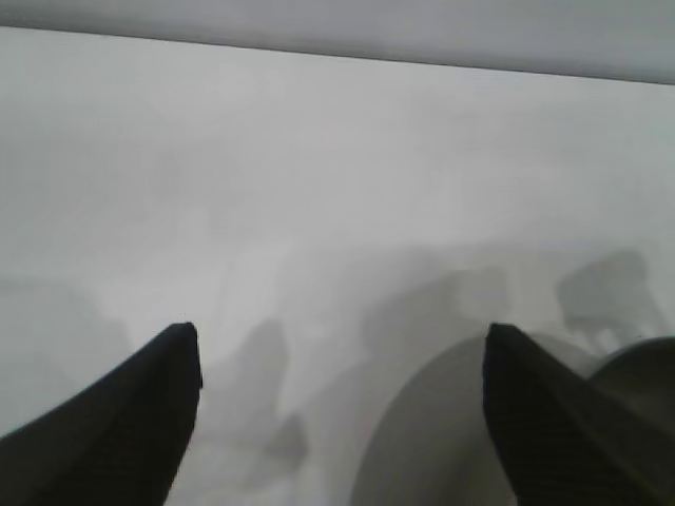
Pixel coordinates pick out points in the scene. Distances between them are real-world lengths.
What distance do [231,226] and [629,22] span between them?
0.31 metres

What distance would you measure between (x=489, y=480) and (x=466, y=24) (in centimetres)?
26.7

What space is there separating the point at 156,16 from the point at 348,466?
0.789ft

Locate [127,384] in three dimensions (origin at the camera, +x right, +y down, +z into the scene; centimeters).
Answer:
(-3.6, 2.4, 9.2)

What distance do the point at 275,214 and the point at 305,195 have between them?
20 millimetres

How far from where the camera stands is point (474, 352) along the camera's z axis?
30.4 centimetres

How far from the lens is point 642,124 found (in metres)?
0.43

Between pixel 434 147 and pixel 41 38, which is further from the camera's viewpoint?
pixel 434 147

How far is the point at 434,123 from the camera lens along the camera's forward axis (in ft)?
1.12

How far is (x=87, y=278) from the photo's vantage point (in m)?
0.23

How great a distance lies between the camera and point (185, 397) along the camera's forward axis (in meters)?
0.11

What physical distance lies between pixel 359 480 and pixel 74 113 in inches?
8.40

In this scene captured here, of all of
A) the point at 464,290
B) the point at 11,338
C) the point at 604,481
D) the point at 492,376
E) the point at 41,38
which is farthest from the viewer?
the point at 464,290

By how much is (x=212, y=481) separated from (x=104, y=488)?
16.7cm

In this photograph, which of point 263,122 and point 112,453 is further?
point 263,122

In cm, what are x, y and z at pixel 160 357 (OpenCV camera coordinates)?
(-3.4, 2.2, 10.1)

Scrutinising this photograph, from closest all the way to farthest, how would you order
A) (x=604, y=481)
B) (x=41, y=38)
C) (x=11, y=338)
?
1. (x=604, y=481)
2. (x=11, y=338)
3. (x=41, y=38)

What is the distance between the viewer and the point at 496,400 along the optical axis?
115 mm

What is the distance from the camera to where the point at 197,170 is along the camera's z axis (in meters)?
0.27

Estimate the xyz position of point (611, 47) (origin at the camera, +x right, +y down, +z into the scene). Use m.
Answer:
(0.196, -0.140, 0.403)

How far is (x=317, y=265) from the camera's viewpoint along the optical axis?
279 millimetres

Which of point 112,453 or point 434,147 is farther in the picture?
point 434,147

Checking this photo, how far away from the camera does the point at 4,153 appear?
23.2 cm
